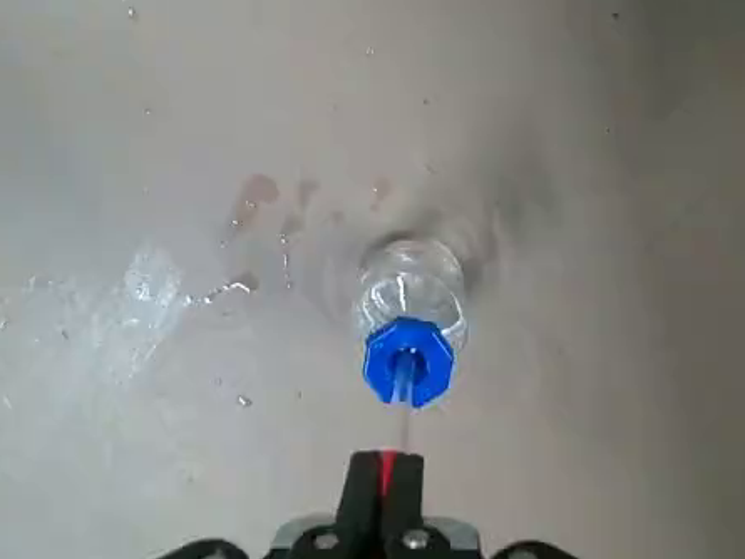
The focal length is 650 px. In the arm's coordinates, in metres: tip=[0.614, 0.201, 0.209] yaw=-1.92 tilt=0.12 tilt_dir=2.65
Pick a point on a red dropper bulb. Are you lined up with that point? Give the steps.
Red dropper bulb: at (385, 469)
Where the gripper would land: (408, 341)
Error right in the picture ≈ 0.001 m
Error up in the picture ≈ 0.013 m (measured parallel to the ground, though from here the point appears below the landing spot)
Picture right, in the arm's axes = (cos(yaw), sin(yaw)) = (cos(-1.92), sin(-1.92)) = (-0.342, -0.940)
Picture up, in the arm's axes = (-sin(yaw), cos(yaw)) = (0.940, -0.342)
Move = error right × picture right + error up × picture up = 0.001 × (-0.342, -0.940) + 0.013 × (0.940, -0.342) = (0.012, -0.005) m
Target = tip + move = (0.614, 0.201) + (0.012, -0.005) = (0.626, 0.196) m
Distance to move = √(0.012² + (-0.005)²) = 0.013 m
Lined up (within 0.02 m)? 0.013 < 0.02, so yes
